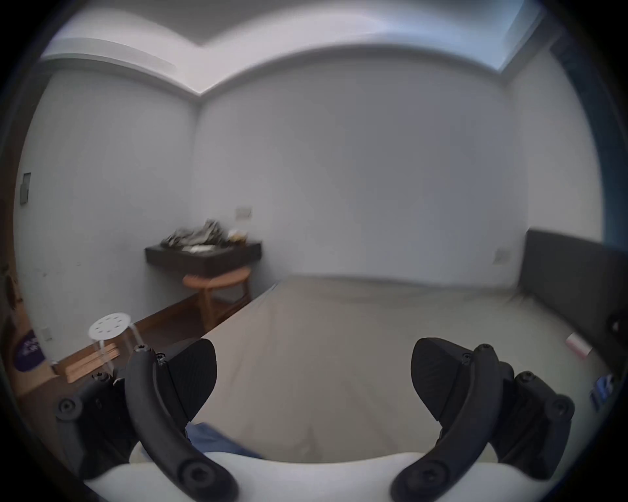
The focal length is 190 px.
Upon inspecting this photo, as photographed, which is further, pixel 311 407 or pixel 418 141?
pixel 418 141

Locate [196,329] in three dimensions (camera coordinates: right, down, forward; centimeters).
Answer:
(-110.0, 72.9, 141.5)

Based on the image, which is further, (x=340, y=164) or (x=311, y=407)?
(x=340, y=164)

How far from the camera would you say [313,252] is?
4.692ft

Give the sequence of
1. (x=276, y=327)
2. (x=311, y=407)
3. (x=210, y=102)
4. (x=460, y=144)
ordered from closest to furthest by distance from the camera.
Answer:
(x=311, y=407) → (x=276, y=327) → (x=460, y=144) → (x=210, y=102)

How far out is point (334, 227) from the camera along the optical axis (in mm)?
1347

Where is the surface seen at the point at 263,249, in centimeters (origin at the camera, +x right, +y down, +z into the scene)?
(-43.8, -1.6, 155.4)

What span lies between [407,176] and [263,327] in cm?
127.5

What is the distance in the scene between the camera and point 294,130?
49.76 inches

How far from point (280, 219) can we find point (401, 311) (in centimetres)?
109.4

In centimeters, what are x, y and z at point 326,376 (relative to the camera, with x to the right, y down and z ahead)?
(3.9, 39.5, 50.3)

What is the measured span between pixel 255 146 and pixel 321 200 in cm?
76.2

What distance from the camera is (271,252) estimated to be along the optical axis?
153.5 centimetres

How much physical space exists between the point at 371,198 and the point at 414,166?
0.398 metres

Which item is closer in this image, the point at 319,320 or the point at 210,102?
the point at 319,320

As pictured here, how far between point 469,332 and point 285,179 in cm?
153.3

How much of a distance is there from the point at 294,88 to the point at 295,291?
163.3 centimetres

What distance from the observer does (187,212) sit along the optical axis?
5.532 ft

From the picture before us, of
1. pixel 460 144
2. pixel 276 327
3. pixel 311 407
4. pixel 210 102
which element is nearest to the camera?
pixel 311 407

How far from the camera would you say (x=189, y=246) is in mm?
1231

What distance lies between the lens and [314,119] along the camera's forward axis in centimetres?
120.1

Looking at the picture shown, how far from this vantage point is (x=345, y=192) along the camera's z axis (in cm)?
127.3

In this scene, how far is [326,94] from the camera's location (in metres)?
1.122
